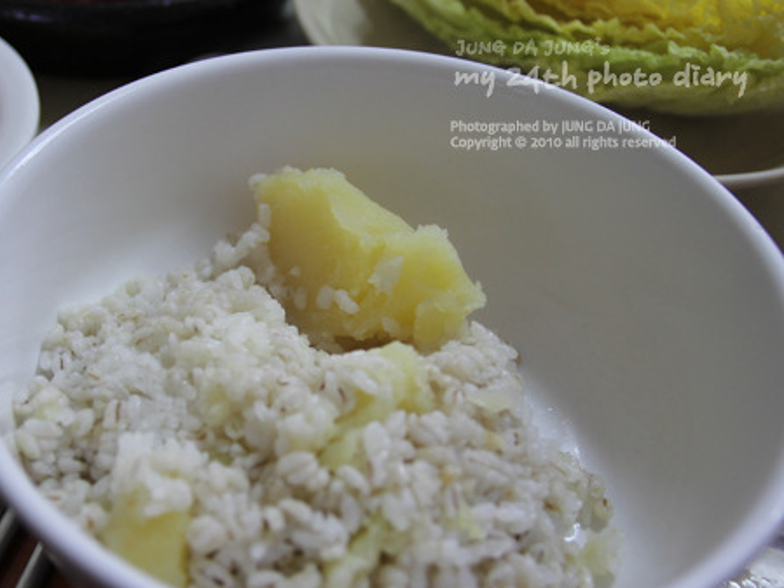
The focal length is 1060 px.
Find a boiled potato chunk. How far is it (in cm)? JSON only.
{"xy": [362, 264], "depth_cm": 20.3}
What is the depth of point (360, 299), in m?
0.205
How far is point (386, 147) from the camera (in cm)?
23.0
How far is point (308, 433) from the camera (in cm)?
16.6
